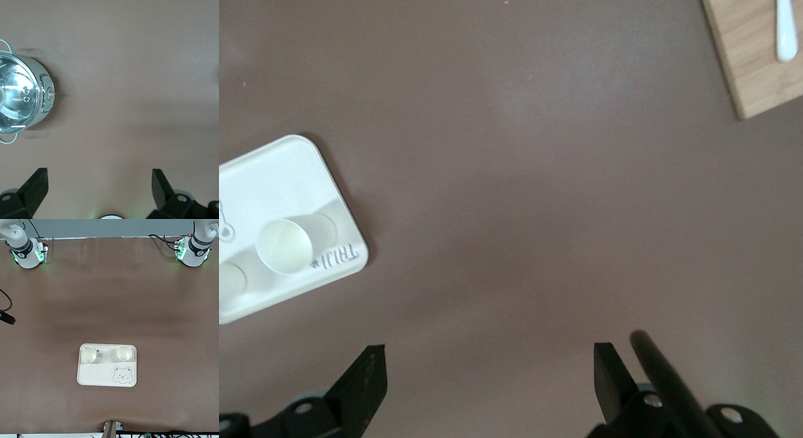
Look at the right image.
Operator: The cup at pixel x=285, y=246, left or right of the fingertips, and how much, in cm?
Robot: Left 29.9 centimeters.
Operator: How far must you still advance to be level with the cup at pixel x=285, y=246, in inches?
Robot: Around 12.7 inches.
